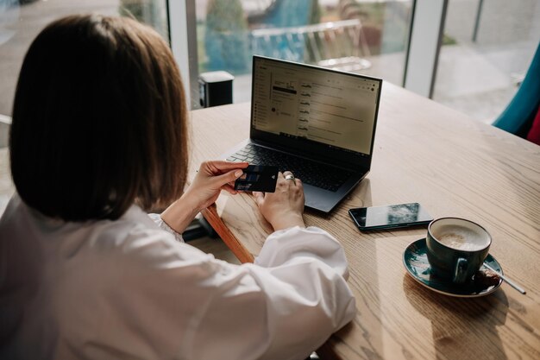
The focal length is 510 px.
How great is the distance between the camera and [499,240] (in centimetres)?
102

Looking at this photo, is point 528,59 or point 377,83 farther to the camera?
point 528,59

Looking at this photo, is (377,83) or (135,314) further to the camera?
(377,83)

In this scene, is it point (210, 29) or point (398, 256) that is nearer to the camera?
point (398, 256)

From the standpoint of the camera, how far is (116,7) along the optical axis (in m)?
2.10

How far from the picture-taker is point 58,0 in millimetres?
1970

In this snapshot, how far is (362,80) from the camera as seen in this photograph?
3.89 feet

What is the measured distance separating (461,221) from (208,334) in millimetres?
484

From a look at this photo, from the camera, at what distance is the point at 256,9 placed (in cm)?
256

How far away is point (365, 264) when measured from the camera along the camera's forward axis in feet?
3.12

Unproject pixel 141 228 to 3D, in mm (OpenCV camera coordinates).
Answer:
(-176, 66, 705)

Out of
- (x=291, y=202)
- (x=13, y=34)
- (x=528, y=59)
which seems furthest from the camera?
(x=528, y=59)

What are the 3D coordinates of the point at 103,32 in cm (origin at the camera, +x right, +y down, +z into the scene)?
(-22, -20, 69)

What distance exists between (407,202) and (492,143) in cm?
47

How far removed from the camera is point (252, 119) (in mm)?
1397

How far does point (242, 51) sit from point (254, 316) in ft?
6.94

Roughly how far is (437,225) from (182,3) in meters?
1.67

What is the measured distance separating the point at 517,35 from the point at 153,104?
9.94 ft

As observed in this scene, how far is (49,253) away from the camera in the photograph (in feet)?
2.18

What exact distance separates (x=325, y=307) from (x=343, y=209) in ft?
1.31

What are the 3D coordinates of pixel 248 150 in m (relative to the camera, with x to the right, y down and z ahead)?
(-0.06, -0.08, 1.39)

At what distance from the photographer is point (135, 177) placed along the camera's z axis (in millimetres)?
706

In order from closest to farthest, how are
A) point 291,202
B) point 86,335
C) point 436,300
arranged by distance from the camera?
1. point 86,335
2. point 436,300
3. point 291,202
